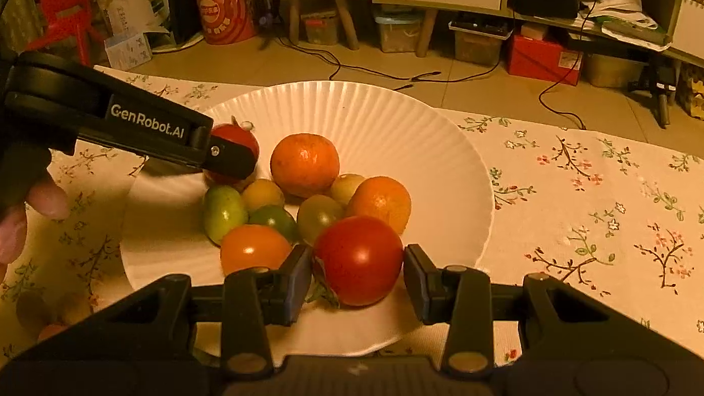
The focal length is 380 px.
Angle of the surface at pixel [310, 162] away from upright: 52 degrees
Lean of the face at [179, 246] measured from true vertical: 60 degrees
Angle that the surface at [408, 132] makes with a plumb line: 65 degrees
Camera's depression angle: 47 degrees
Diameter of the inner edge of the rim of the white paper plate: 7.8 inches
